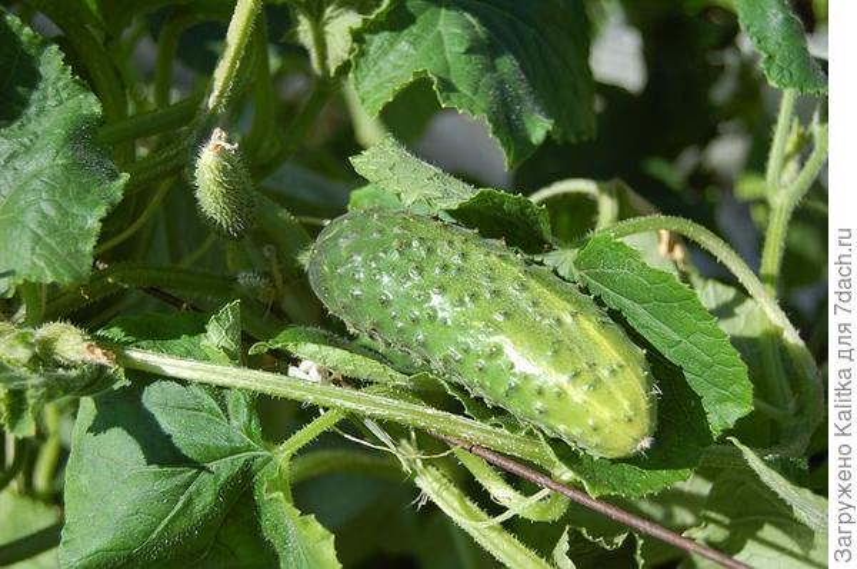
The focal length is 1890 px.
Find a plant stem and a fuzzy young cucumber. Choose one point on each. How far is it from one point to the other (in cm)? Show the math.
Plant stem: pixel (334, 398), depth ≈ 49.6 cm
Fuzzy young cucumber: pixel (487, 325), depth ≈ 48.5 cm
Offset across the image ≈ 4.4 cm
Depth offset = 49.6 − 48.5 = 1.1 cm
Straight-line distance = √(offset across the image² + depth offset²) = √(4.4² + 1.1²) = 4.5 cm
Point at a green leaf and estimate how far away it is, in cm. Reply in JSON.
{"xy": [447, 196], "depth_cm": 51.7}
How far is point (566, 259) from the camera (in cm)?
52.6
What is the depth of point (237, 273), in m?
0.562
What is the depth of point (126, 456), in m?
0.508
